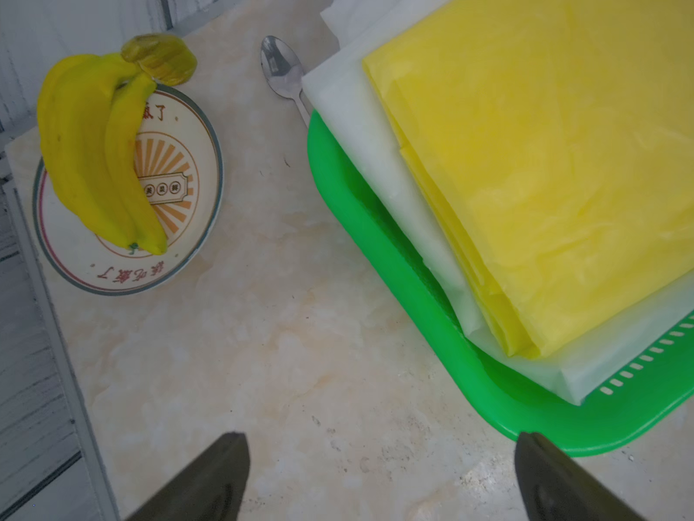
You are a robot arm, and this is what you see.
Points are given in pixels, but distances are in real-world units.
pixel (98, 164) to pixel (171, 378) straight line - 187 millimeters
3D dist pixel (83, 206) to pixel (217, 61) - 192 millimeters
pixel (281, 138) depth estimate - 304 millimeters
pixel (485, 486) z-depth - 222 millimeters
true distance pixel (485, 486) to pixel (281, 138) - 347 millimeters
